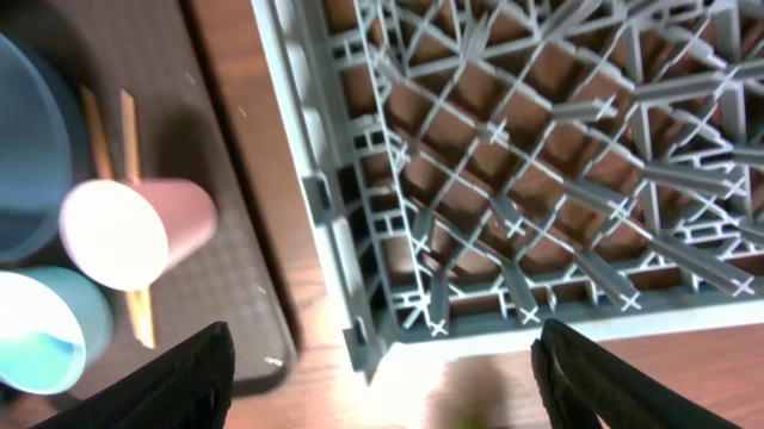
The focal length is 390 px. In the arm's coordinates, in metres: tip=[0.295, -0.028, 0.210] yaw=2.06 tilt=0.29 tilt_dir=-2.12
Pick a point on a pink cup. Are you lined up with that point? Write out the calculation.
Pink cup: at (136, 225)
Where the gripper would land: (419, 210)
Gap right in the picture ≈ -0.186 m
Gap up in the picture ≈ -0.005 m
Picture right, in the arm's axes = (cos(yaw), sin(yaw)) = (cos(2.06), sin(2.06)) = (-0.470, 0.883)
Picture up, in the arm's axes = (-sin(yaw), cos(yaw)) = (-0.883, -0.470)
Move = gap right × picture right + gap up × picture up = -0.186 × (-0.470, 0.883) + (-0.005) × (-0.883, -0.470) = (0.092, -0.162) m
New position = tip + move = (0.295, -0.028) + (0.092, -0.162) = (0.387, -0.190) m
Length of the move = √(0.092² + (-0.162)²) = 0.186 m
Lined up (within 0.02 m)? 0.186 ≥ 0.02, so no
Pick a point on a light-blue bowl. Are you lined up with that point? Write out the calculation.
Light-blue bowl: at (43, 129)
Where the gripper would land: (419, 210)
Gap right in the picture ≈ -0.342 m
Gap up in the picture ≈ 0.061 m
Picture right, in the arm's axes = (cos(yaw), sin(yaw)) = (cos(2.06), sin(2.06)) = (-0.470, 0.883)
Picture up, in the arm's axes = (-sin(yaw), cos(yaw)) = (-0.883, -0.470)
Move = gap right × picture right + gap up × picture up = -0.342 × (-0.470, 0.883) + 0.061 × (-0.883, -0.470) = (0.107, -0.331) m
New position = tip + move = (0.295, -0.028) + (0.107, -0.331) = (0.402, -0.359) m
Length of the move = √(0.107² + (-0.331)²) = 0.348 m
Lined up (within 0.02 m)? 0.348 ≥ 0.02, so no
